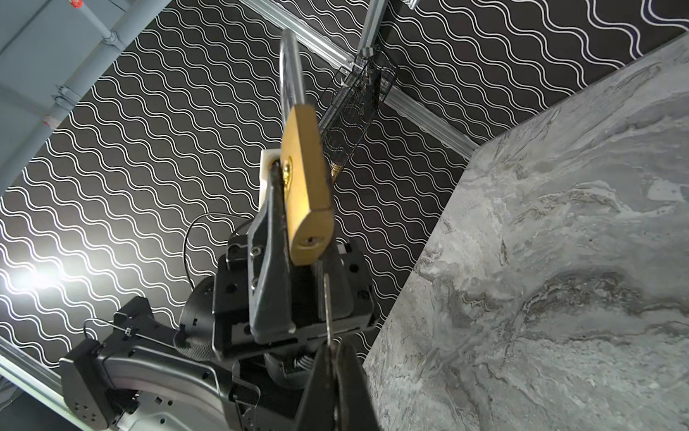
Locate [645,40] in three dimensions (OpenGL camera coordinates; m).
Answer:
(0.431, 0.236, -0.401)

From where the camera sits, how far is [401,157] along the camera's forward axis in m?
0.807

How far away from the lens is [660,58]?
35.5 cm

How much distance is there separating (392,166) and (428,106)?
18.9 cm

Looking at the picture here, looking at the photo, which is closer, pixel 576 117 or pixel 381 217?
pixel 576 117

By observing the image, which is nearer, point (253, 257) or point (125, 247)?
point (253, 257)

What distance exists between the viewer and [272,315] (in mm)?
144

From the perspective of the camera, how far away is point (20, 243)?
633 mm

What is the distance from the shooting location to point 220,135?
0.725 meters

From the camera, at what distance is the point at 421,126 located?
821mm

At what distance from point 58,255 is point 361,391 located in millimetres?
893

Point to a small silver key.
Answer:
[327, 305]

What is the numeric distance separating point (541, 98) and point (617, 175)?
31.8 cm

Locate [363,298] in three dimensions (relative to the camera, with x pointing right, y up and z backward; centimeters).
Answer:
(1.1, -4.6, -17.1)

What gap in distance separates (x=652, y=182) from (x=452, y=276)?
0.294 meters

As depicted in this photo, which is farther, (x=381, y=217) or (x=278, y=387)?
(x=381, y=217)

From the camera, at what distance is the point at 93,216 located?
660 mm

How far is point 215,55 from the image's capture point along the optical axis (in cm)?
74.2
